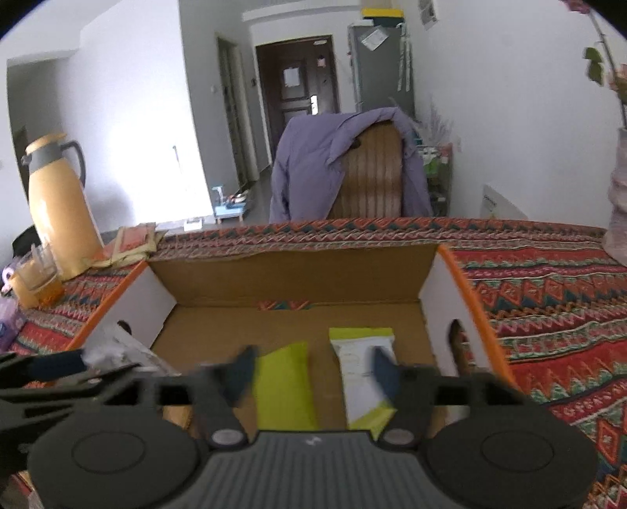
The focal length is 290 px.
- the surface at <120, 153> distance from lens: 2.24 metres.
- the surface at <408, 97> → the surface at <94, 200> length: 3.51 metres.
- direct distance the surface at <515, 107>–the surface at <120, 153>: 3.16 metres.
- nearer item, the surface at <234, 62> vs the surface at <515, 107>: The surface at <515, 107>.
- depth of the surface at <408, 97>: 2.23 metres.
